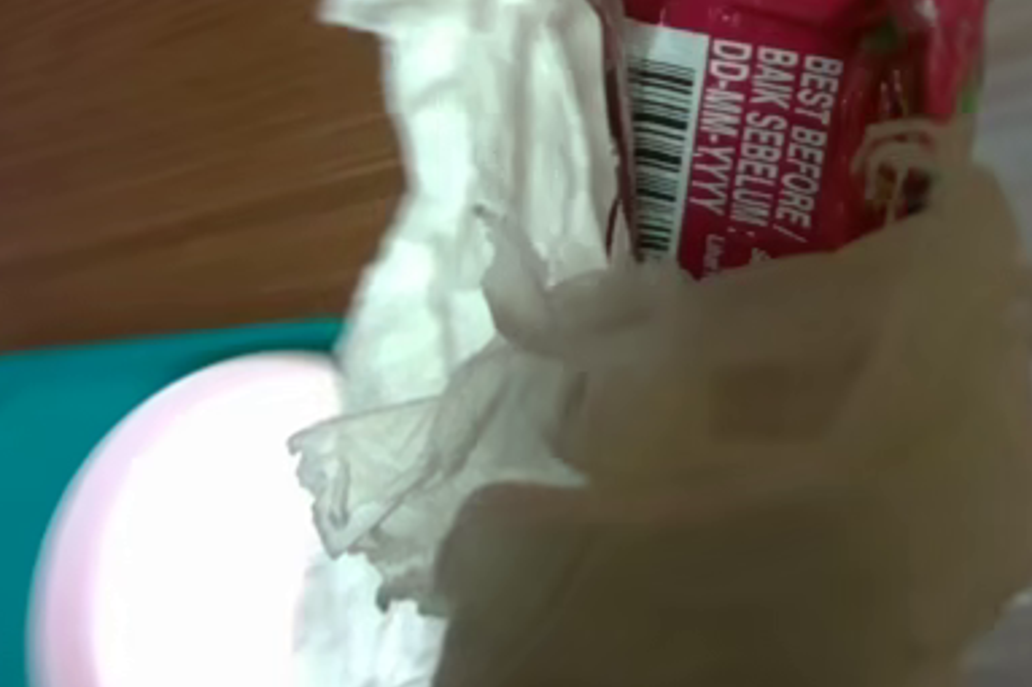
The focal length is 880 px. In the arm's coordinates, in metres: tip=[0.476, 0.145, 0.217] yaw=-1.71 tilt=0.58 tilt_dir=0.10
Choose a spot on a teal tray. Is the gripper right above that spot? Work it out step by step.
Teal tray: at (17, 418)
Where the gripper would land: (741, 432)
Error right in the image ≈ -0.304 m
Error up in the image ≈ -0.001 m
Image right, in the arm's axes = (cos(yaw), sin(yaw)) = (cos(-1.71), sin(-1.71)) = (-0.139, -0.990)
Image up, in the arm's axes = (-sin(yaw), cos(yaw)) = (0.990, -0.139)
Move = error right · image right + error up · image up = -0.304 · (-0.139, -0.990) + (-0.001) · (0.990, -0.139) = (0.041, 0.301) m
New position = tip + move = (0.476, 0.145) + (0.041, 0.301) = (0.517, 0.446) m
Distance to move = √(0.041² + 0.301²) = 0.304 m
Lined up (within 0.02 m)? 0.304 ≥ 0.02, so no
